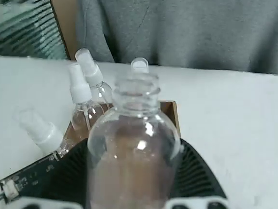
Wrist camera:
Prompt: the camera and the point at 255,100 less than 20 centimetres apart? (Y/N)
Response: N

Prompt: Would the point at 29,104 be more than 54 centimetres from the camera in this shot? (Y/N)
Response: N

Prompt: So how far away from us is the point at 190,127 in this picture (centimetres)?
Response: 35.0 centimetres

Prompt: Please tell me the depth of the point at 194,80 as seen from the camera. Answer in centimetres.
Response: 43.7 centimetres

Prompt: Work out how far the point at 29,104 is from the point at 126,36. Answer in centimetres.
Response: 23.6 centimetres

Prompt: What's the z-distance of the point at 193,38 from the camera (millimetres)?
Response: 413 millimetres

